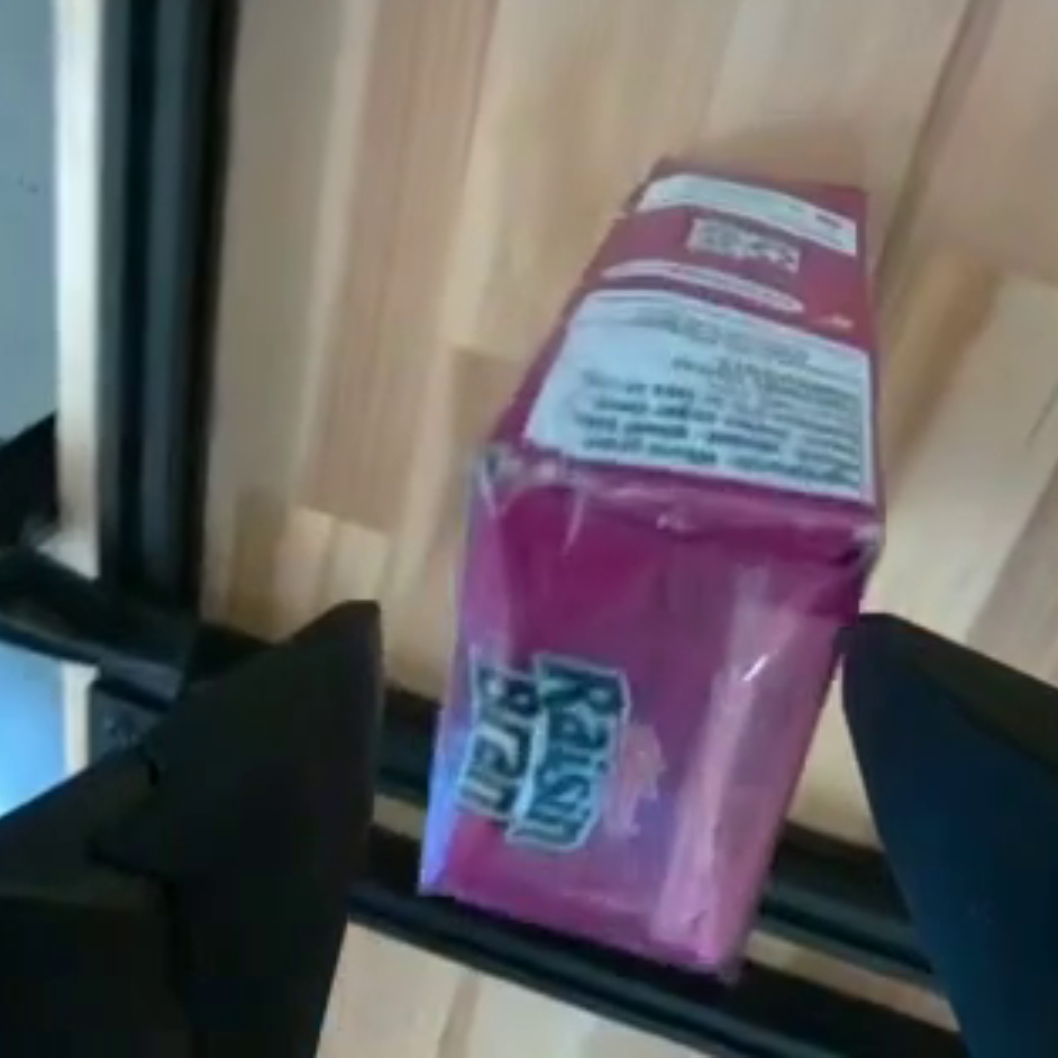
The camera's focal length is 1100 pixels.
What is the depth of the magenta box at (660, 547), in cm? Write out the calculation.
Physical span ≈ 3.9 cm
Opposite edges: (469, 491), (857, 606)
Apparent span = √((857 − 469)² + (606 − 491)²) = 405 px
Depth = focal length × physical span ÷ apparent span = 1100 × 3.9 ÷ 405 = 10.6 cm
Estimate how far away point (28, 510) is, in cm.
28.0
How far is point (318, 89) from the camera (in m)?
0.220
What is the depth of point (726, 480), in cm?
10.4
